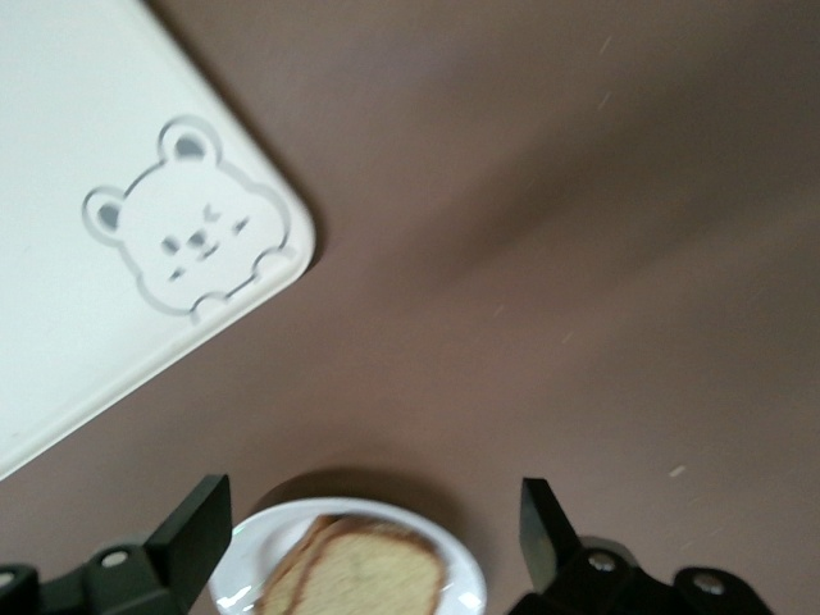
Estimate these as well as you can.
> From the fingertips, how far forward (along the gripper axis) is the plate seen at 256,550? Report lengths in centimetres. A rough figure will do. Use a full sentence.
The approach-axis offset between the TCP and the plate seen at 256,550 is 23cm.
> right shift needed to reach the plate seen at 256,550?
No.
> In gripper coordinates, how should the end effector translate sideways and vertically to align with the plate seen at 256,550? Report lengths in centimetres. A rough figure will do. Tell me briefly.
It's 12cm to the left and 17cm down.
